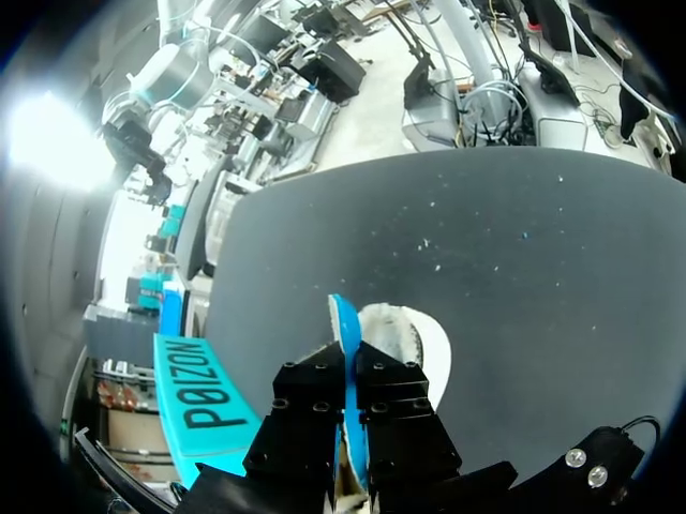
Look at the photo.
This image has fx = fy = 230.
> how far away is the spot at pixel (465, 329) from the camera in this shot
Somewhere near 15 centimeters.
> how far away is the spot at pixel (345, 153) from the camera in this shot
Somewhere near 148 centimeters.
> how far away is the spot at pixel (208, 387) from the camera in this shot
Somewhere near 31 centimeters.
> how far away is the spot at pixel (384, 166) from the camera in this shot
Somewhere near 24 centimeters.
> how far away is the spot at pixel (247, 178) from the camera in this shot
Somewhere near 265 centimeters.
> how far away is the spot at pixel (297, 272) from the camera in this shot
Somewhere near 29 centimeters.
